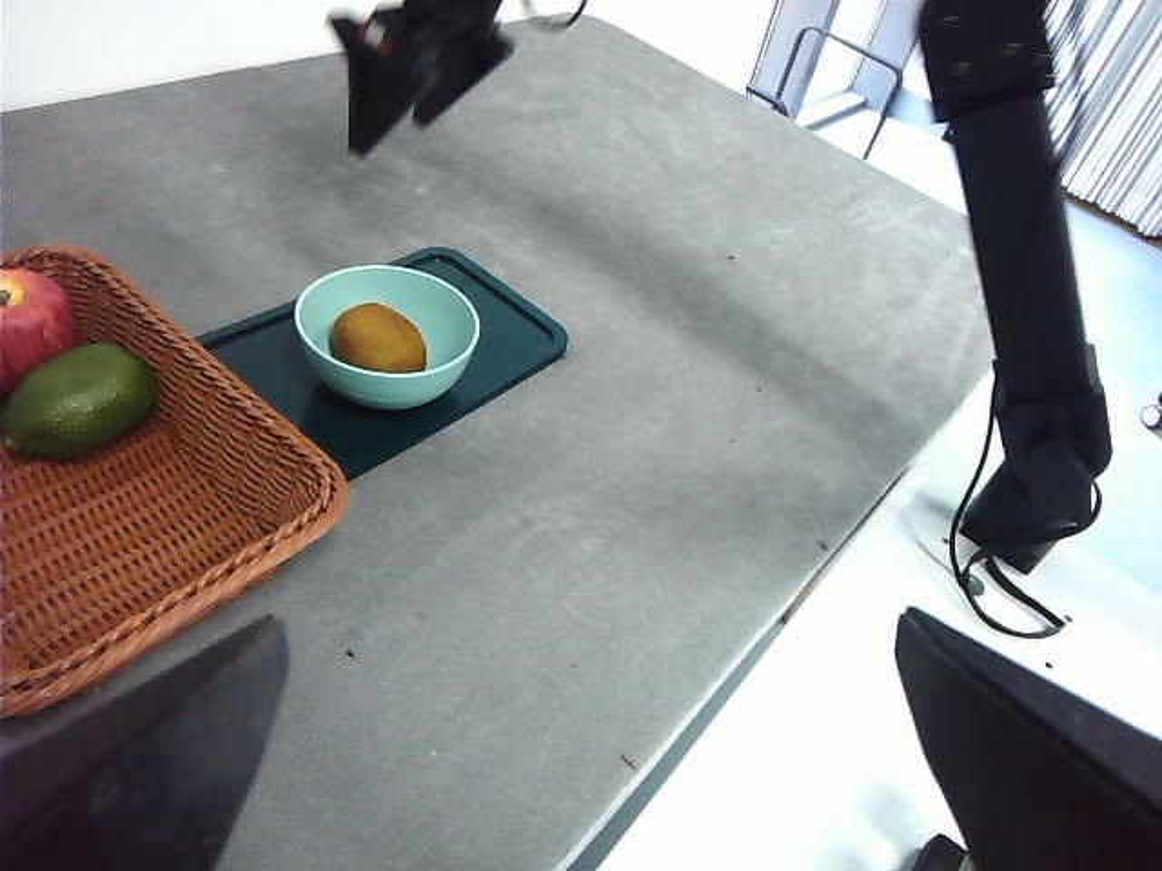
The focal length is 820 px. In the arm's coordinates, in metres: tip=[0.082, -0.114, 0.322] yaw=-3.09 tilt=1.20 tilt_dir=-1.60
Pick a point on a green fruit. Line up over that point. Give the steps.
Green fruit: pixel (78, 401)
Going straight down, the gripper lands: below the image
Error right in the image: about -0.245 m
Error up in the image: about 0.281 m
Image right, in the arm's axes = (cos(yaw), sin(yaw)) = (cos(-3.09), sin(-3.09)) = (-0.999, -0.052)
Image up, in the arm's axes = (-sin(yaw), cos(yaw)) = (0.052, -0.999)
Move = error right * image right + error up * image up = -0.245 * (-0.999, -0.052) + 0.281 * (0.052, -0.999) = (0.259, -0.268) m
Goal = tip + move = (0.082, -0.114) + (0.259, -0.268) = (0.341, -0.382) m
Length of the move = sqrt(0.259^2 + (-0.268)^2) = 0.373 m
Lined up before moving (within 0.02 m)? 0.373 >= 0.02, so no
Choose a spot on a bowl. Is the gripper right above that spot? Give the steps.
Bowl: pixel (385, 387)
Going straight down, the gripper lands: below the image
Error right in the image: about -0.092 m
Error up in the image: about 0.351 m
Image right, in the arm's axes = (cos(yaw), sin(yaw)) = (cos(-3.09), sin(-3.09)) = (-0.999, -0.052)
Image up, in the arm's axes = (-sin(yaw), cos(yaw)) = (0.052, -0.999)
Move = error right * image right + error up * image up = -0.092 * (-0.999, -0.052) + 0.351 * (0.052, -0.999) = (0.110, -0.346) m
Goal = tip + move = (0.082, -0.114) + (0.110, -0.346) = (0.192, -0.460) m
Length of the move = sqrt(0.110^2 + (-0.346)^2) = 0.363 m
Lined up (within 0.02 m)? 0.363 >= 0.02, so no
